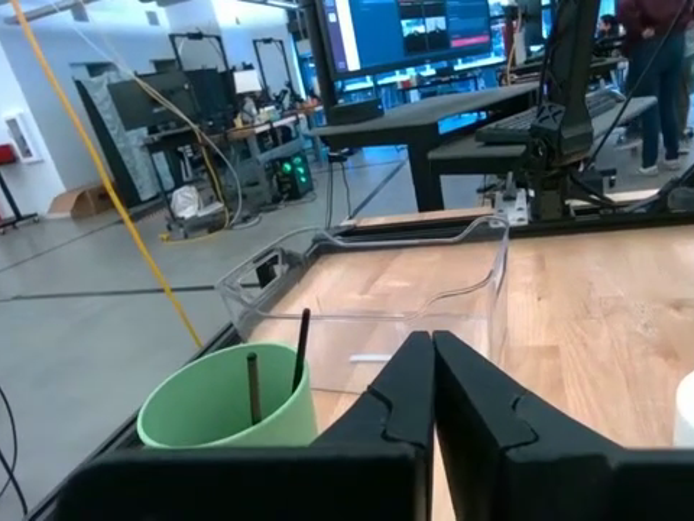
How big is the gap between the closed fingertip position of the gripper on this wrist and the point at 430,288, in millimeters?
478

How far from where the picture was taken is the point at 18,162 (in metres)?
5.763

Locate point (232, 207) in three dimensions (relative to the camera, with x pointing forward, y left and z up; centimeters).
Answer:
(469.8, 111.2, 51.7)

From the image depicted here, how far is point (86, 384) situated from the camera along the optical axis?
7.620 feet

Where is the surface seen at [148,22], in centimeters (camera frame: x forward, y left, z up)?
(524.7, 213.9, 257.9)

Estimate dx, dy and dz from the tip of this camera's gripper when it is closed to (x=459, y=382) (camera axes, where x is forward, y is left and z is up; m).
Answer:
(-0.030, 0.000, -0.001)

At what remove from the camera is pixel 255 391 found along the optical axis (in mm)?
276

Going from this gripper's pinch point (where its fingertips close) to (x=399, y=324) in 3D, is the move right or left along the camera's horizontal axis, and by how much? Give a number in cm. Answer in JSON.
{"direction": "right", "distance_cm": 2.9}

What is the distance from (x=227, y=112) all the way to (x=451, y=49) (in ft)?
11.941

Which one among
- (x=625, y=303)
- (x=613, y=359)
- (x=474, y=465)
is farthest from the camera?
(x=625, y=303)

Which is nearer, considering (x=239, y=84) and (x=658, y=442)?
(x=658, y=442)

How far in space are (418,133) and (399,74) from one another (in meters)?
0.249

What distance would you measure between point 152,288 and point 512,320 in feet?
10.749

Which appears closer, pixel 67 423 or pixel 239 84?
pixel 67 423

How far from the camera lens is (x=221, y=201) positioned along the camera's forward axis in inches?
179.77

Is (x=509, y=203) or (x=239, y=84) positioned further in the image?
(x=239, y=84)

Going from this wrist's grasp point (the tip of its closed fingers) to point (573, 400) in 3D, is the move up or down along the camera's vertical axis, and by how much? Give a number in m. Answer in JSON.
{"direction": "down", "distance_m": 0.087}

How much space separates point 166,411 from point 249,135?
15.134 feet

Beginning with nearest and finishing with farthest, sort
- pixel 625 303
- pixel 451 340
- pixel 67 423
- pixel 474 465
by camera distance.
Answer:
pixel 474 465
pixel 451 340
pixel 625 303
pixel 67 423

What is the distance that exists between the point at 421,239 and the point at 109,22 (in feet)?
18.841

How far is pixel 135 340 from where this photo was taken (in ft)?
8.708

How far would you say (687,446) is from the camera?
142mm

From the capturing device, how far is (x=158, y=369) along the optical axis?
90.73 inches

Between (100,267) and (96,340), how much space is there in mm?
1556

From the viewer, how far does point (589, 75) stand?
1.860 ft

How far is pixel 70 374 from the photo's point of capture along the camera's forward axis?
2.455 m

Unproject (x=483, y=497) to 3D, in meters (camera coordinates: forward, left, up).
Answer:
(0.067, -0.020, -0.035)
